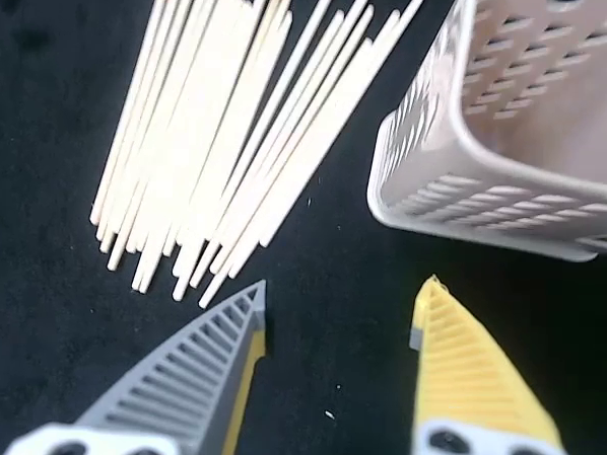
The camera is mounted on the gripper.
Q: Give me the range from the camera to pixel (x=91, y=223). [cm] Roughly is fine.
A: 28
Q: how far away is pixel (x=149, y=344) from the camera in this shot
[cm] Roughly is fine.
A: 27
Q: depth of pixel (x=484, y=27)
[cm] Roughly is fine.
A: 18
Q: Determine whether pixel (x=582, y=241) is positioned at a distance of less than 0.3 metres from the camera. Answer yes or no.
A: Yes
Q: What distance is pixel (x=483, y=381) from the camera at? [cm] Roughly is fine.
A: 9
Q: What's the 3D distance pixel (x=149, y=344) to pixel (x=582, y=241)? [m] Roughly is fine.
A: 0.24
